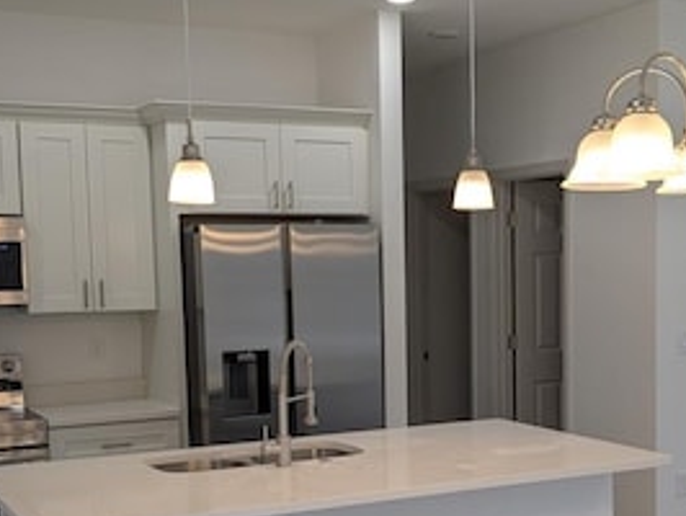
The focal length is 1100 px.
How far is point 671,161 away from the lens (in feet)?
7.79

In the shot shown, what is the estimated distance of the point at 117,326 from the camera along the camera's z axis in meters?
5.68

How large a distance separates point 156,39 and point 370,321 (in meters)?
1.83

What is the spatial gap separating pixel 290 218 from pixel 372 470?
2179mm

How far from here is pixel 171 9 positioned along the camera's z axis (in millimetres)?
5474

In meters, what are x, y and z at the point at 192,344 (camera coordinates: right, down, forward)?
(-0.69, 0.41, 5.16)

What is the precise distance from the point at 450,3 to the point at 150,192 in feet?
5.53

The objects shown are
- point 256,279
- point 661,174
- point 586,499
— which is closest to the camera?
point 661,174

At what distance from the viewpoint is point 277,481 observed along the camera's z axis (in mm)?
3371

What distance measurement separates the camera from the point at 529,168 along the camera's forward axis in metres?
6.06

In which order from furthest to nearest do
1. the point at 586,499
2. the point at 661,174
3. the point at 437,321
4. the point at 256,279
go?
the point at 437,321
the point at 256,279
the point at 586,499
the point at 661,174

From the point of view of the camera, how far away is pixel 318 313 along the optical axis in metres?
5.21

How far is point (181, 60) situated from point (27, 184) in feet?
3.63

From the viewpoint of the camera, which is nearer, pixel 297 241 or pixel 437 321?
pixel 297 241

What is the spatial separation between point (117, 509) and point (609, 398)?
3.14 meters

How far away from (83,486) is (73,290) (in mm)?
2048

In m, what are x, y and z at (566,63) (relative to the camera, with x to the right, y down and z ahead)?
(1.18, -1.02, 5.82)

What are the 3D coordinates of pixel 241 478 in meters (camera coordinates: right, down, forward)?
(-0.32, 0.70, 3.44)

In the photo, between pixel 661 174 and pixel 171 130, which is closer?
pixel 661 174

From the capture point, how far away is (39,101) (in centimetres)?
554

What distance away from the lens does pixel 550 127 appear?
19.4ft

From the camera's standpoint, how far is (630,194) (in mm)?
5271

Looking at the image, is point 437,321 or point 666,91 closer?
point 666,91
